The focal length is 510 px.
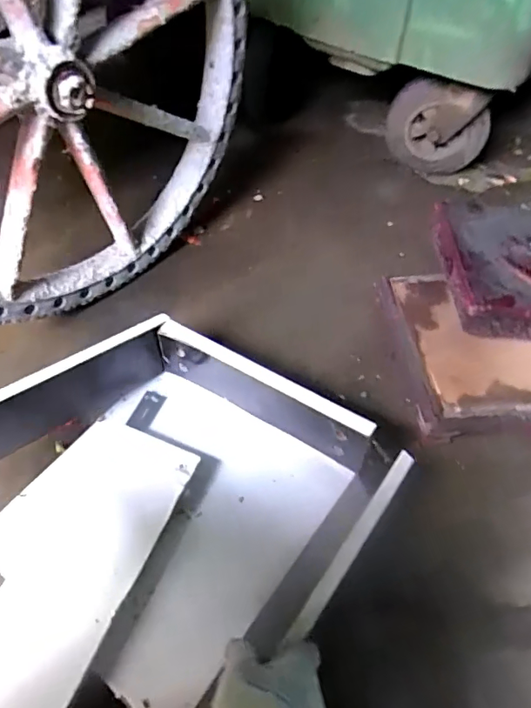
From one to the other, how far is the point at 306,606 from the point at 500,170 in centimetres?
101.5

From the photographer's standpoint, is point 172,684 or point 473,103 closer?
point 172,684

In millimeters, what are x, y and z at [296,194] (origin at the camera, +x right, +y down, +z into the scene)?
(62, -322, 1031)

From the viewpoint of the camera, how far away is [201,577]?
579mm

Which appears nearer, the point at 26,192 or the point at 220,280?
the point at 26,192

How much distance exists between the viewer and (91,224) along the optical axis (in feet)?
3.408

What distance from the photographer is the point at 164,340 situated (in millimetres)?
705

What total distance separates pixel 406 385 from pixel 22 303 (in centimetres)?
56.1

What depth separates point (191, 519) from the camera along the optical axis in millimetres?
621

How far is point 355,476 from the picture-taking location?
64.3 cm

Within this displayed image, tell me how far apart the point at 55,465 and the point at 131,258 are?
1.183ft

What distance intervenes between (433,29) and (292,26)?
11.88 inches

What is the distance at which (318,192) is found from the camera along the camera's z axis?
40.59 inches

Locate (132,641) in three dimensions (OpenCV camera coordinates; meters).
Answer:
(-0.140, 0.302, 0.538)

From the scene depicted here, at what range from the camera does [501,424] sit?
0.678m

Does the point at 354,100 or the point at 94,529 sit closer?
the point at 94,529

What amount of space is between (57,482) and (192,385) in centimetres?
21.6

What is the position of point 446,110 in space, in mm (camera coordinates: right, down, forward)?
(345, -467, 979)

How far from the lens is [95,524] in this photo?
0.605m

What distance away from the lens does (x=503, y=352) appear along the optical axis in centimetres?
73.9

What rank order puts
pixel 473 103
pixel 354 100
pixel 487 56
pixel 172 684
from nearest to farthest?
pixel 172 684
pixel 487 56
pixel 473 103
pixel 354 100

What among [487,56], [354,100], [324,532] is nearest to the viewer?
[324,532]

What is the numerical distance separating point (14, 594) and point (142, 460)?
196mm
